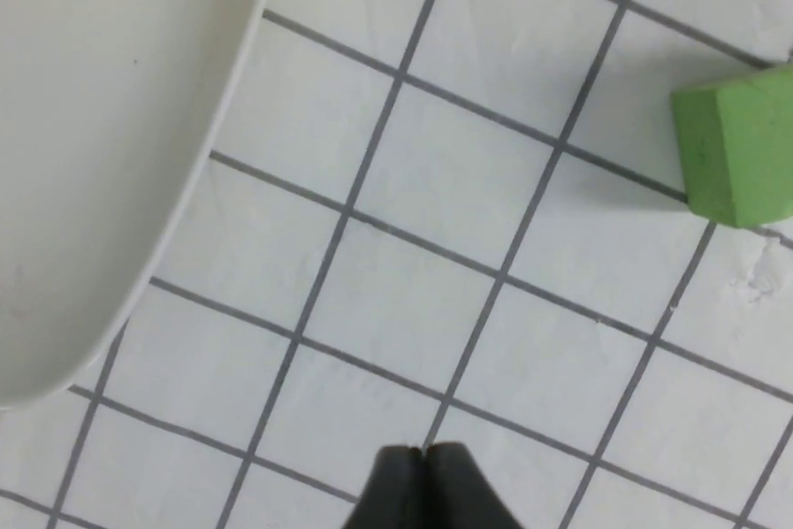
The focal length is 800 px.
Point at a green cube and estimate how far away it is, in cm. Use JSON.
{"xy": [777, 143], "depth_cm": 18.8}
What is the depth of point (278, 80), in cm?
22.4
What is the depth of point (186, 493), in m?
0.25
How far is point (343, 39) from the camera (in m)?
0.22
